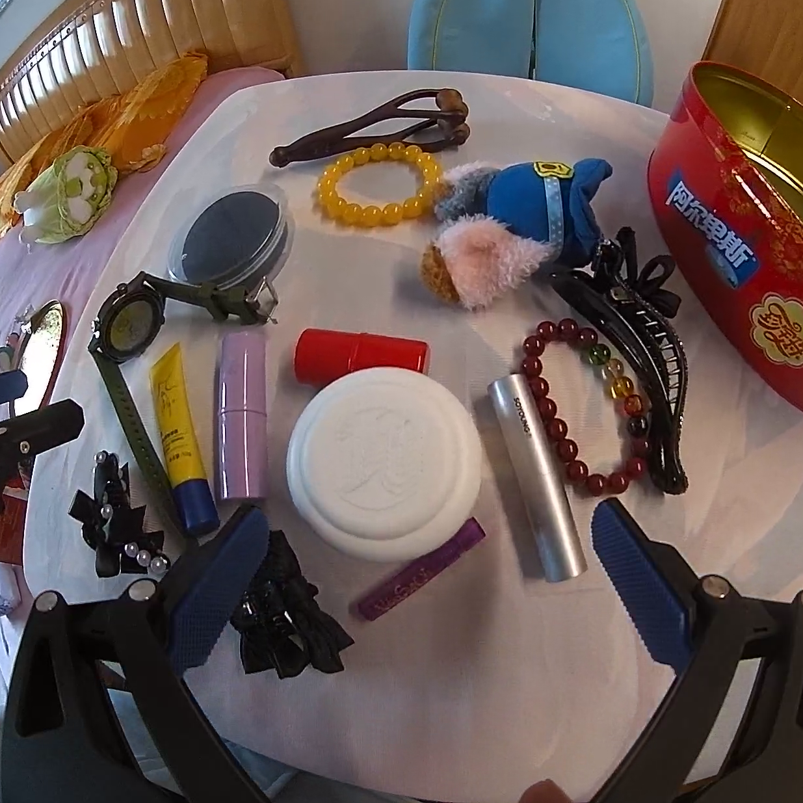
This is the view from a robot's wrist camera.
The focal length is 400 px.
How wide is the silver tube, for grasping purposes (inches)? Answer: 0.7
